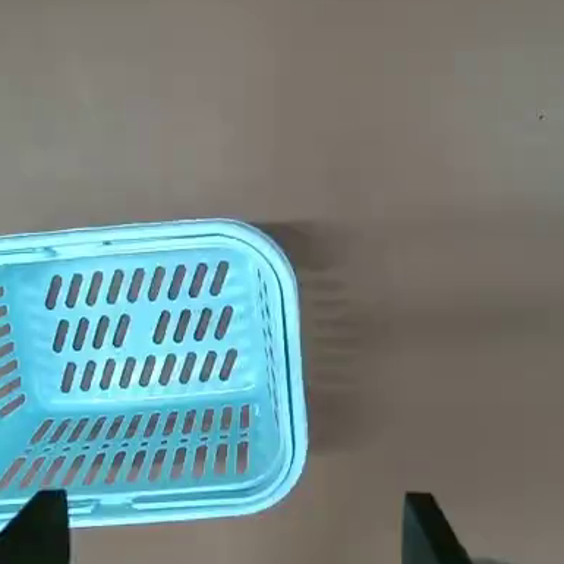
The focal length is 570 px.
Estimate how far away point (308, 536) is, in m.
0.665
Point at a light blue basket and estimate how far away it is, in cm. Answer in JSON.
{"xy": [117, 366], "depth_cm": 61.6}
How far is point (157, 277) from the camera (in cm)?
59.3
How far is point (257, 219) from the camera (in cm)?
58.1
